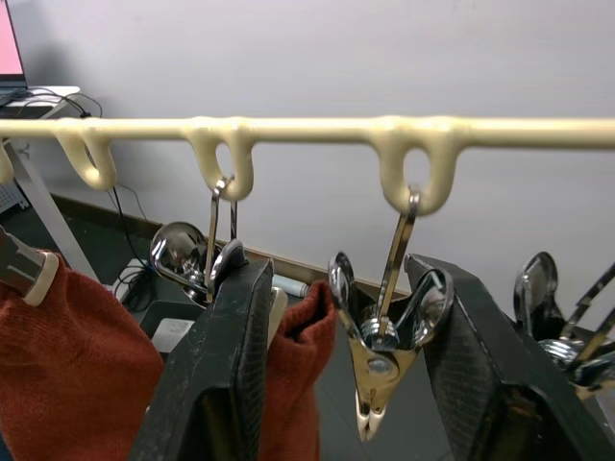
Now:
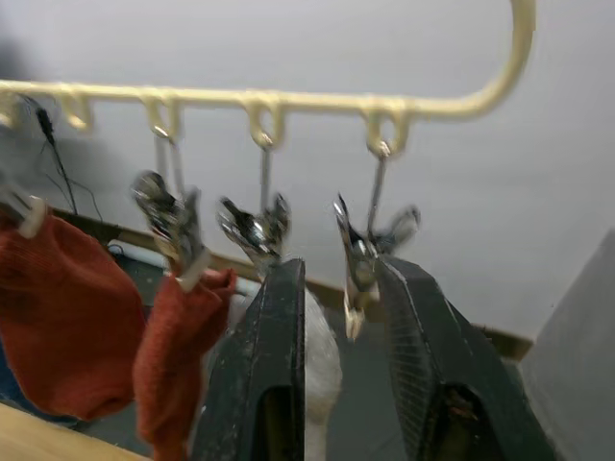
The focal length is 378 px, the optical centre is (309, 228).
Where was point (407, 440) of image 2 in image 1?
on the gripper
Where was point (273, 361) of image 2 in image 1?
on the gripper
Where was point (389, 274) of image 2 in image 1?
on the gripper
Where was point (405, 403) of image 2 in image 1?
on the gripper
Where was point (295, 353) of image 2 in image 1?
on the gripper
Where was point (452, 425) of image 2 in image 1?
on the gripper
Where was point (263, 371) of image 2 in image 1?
on the gripper
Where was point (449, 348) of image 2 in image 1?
on the gripper
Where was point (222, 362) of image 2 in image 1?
on the gripper
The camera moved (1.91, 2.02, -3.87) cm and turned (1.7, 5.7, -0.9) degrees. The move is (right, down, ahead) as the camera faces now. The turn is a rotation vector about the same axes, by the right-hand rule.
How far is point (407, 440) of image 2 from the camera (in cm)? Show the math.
Same point in image 1: it moves with the camera, so can't triangulate
Depth by eye ≈ 7.1 cm
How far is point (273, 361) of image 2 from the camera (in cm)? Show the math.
Same point in image 1: it moves with the camera, so can't triangulate
Depth by eye ≈ 6.4 cm
